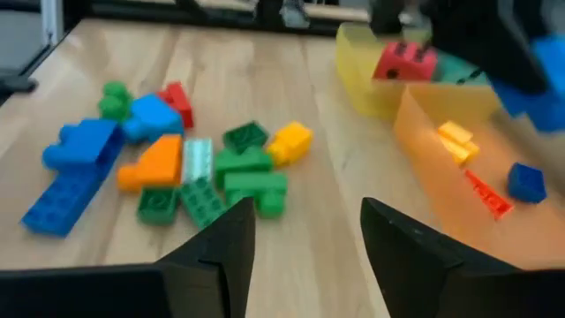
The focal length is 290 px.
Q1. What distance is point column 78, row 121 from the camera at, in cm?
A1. The depth at point column 78, row 121 is 35.7 cm.

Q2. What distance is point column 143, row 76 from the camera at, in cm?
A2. Point column 143, row 76 lies at roughly 43.9 cm from the camera.

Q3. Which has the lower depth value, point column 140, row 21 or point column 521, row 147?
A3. In this photo, of point column 140, row 21 and point column 521, row 147, the one closer to the camera is point column 521, row 147.

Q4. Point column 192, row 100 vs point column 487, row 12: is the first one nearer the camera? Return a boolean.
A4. False

